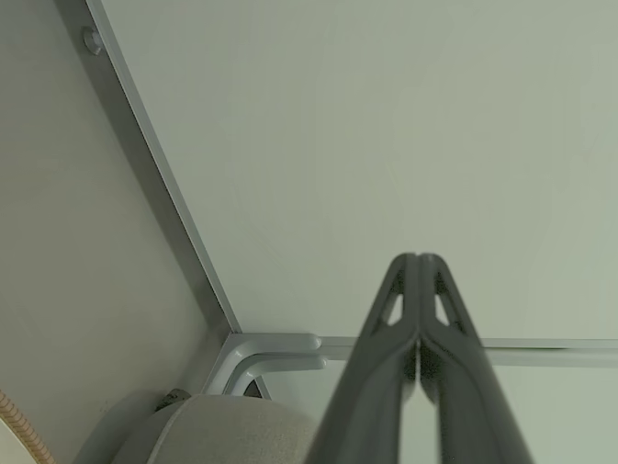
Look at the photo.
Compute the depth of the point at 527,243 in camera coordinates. That's 63.6 centimeters.
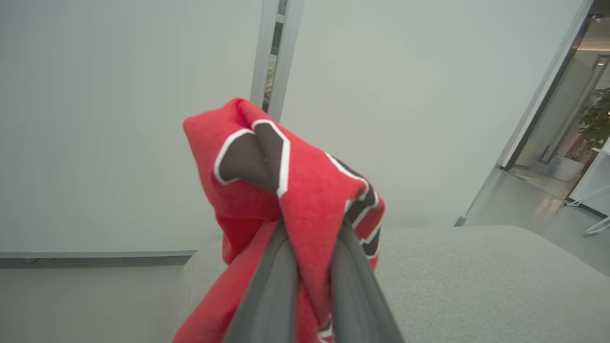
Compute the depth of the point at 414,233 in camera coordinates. That's 54.5 centimeters.
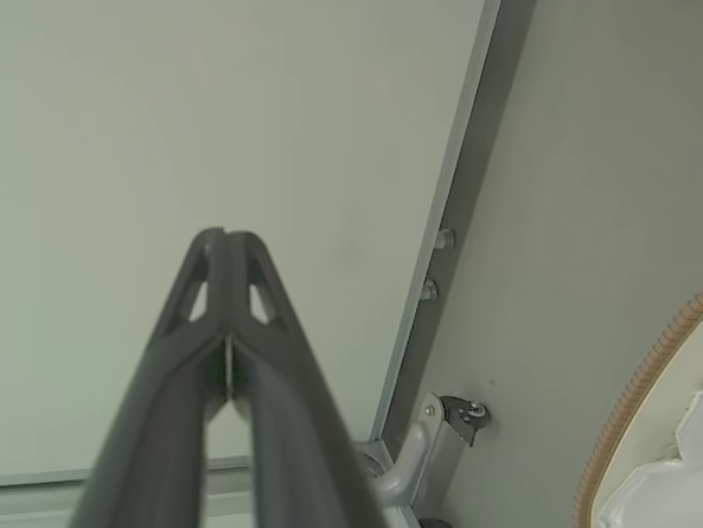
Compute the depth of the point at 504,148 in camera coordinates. That's 80.7 centimeters.
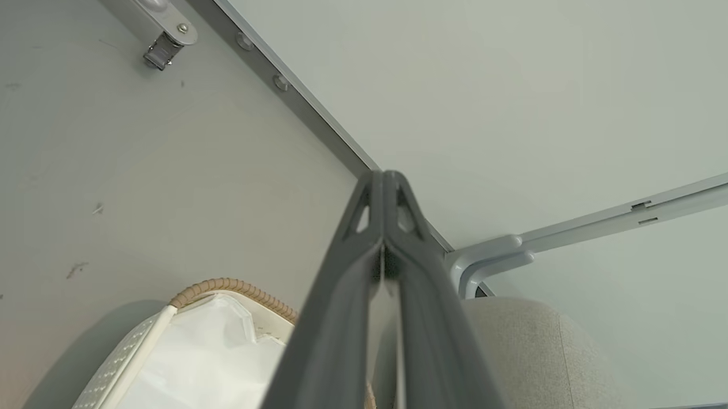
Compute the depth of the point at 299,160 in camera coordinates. That's 73.5 centimeters.
